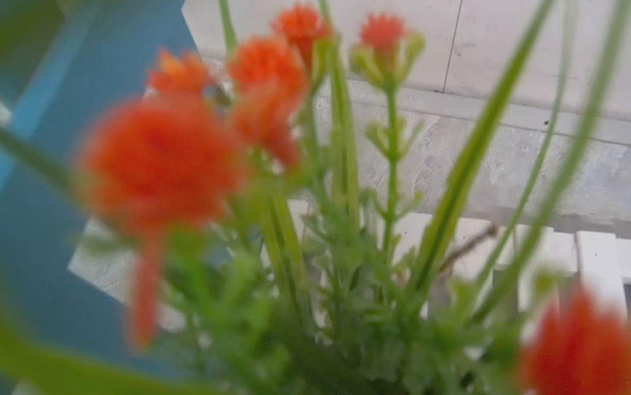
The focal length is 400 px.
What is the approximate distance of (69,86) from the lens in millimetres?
89

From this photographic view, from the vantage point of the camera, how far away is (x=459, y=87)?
10.66 inches

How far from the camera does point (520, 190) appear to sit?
21.1cm

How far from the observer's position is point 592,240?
17.6cm

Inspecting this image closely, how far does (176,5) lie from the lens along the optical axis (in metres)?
0.13

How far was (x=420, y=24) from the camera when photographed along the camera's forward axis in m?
0.25

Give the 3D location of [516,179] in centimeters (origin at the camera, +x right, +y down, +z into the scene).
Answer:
(11.5, -0.9, 21.3)

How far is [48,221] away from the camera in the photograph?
0.09 m

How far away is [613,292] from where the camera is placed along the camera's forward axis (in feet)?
0.54

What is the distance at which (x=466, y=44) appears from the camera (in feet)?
0.83
